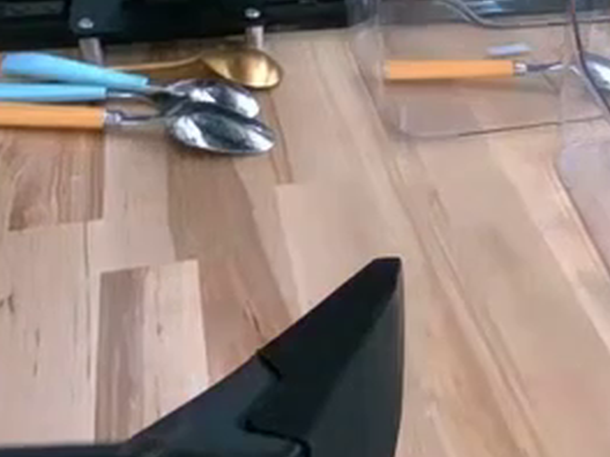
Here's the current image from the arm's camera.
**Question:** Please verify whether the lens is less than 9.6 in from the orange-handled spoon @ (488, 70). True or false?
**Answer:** false

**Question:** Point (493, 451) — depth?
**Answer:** Point (493, 451) sits about 0.306 m away.

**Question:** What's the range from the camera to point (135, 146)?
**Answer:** Approximately 0.464 m.

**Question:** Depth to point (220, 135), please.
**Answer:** Approximately 0.459 m.

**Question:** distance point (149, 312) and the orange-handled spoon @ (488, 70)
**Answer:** Roughly 0.273 m.

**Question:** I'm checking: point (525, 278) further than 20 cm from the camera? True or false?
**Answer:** true

